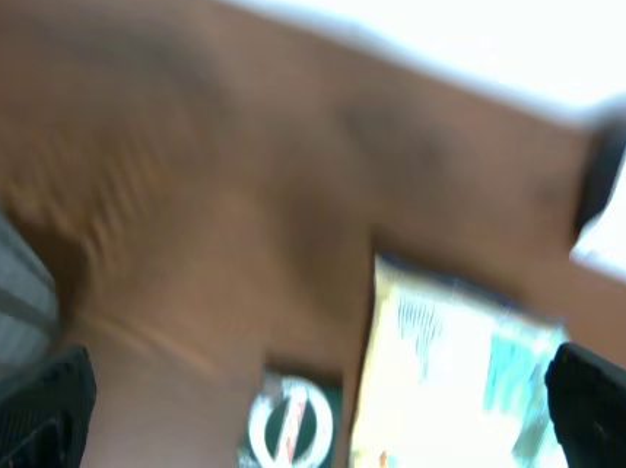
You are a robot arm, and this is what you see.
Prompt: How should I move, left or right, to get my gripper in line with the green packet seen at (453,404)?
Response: Easy: right.

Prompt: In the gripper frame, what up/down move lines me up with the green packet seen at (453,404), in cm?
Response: You'd move 22.8 cm down.

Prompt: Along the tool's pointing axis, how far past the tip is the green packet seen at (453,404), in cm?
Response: About 19.2 cm along the axis.

